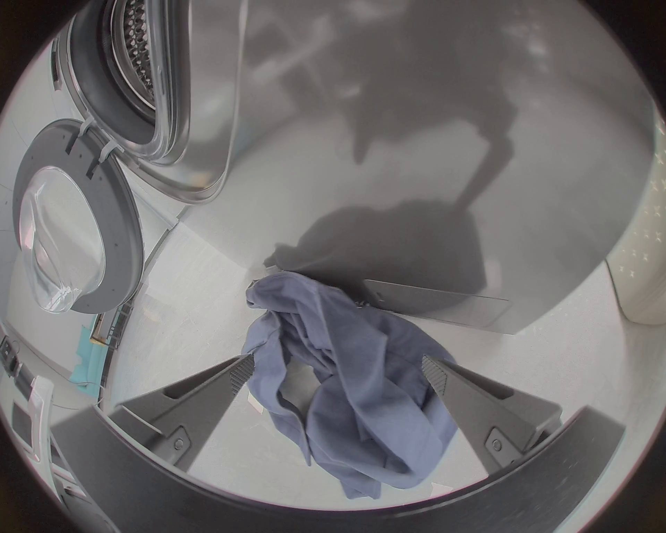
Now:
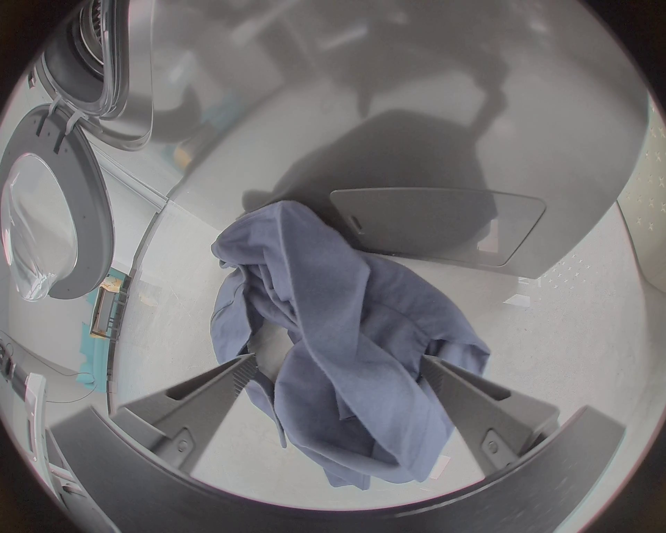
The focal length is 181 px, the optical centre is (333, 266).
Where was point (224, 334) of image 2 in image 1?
[258, 370]
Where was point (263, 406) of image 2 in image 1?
[288, 432]
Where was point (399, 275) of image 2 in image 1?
[408, 330]
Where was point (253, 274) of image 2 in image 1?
[285, 321]
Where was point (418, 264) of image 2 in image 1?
[422, 322]
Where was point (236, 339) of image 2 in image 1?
[271, 376]
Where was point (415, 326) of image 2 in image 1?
[419, 371]
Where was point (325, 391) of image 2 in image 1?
[348, 419]
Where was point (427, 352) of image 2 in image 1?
[428, 389]
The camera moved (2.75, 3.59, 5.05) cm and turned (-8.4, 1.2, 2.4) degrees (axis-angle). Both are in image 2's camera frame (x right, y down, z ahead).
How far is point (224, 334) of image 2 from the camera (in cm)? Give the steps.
In image 1: (258, 370)
Lens distortion: too large to triangulate
Estimated depth ≈ 19.9 cm
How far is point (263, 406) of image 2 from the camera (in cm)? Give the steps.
In image 1: (288, 432)
Lens distortion: too large to triangulate
Estimated depth ≈ 18.9 cm
